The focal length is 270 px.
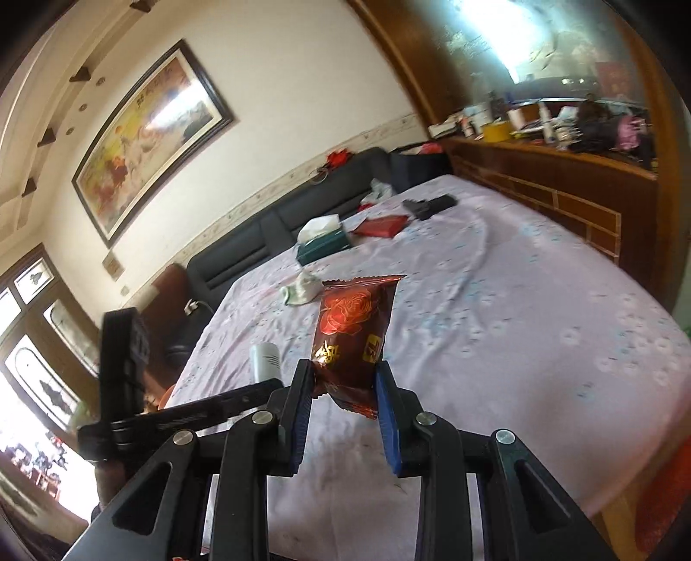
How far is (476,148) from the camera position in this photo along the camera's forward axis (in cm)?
74.8

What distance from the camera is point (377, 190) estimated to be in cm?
143.4

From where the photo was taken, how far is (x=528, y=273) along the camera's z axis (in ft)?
0.991

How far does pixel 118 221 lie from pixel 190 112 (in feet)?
4.232

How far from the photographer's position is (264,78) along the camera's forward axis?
1.312 m

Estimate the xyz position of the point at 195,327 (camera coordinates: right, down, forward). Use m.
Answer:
(-1.051, 0.202, 1.713)

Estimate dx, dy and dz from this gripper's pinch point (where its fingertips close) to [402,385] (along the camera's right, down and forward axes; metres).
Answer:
(0.069, 0.062, 0.157)

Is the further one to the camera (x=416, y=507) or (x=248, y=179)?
(x=248, y=179)

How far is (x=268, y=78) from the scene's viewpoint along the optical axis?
131.4cm

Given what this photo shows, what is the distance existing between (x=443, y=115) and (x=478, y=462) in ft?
4.866

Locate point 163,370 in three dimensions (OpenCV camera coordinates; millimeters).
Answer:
(-1307, 520, 1587)

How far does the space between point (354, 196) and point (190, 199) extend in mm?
1332

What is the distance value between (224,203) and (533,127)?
199.8 centimetres

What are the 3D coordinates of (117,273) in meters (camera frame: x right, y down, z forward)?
(-2.456, -0.287, 2.148)

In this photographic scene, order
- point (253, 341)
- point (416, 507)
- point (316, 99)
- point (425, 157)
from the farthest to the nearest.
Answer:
point (316, 99) → point (425, 157) → point (253, 341) → point (416, 507)

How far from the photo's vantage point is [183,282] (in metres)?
1.988

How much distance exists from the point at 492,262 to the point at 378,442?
0.307m

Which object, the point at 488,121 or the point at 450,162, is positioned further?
the point at 450,162

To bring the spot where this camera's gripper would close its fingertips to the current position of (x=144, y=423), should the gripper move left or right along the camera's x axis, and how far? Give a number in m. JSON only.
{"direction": "left", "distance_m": 0.106}

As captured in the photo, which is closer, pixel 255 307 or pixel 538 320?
pixel 538 320

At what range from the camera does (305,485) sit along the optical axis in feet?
0.763

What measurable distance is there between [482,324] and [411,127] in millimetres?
1759

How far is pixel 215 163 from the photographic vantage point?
1650 mm

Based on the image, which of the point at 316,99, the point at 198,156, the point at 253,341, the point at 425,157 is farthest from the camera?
the point at 198,156

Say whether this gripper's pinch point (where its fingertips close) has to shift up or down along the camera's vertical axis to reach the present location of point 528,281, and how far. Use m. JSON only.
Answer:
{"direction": "up", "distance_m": 0.061}

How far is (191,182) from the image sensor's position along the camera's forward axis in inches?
67.54

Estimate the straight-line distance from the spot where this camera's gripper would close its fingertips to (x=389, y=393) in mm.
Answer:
40
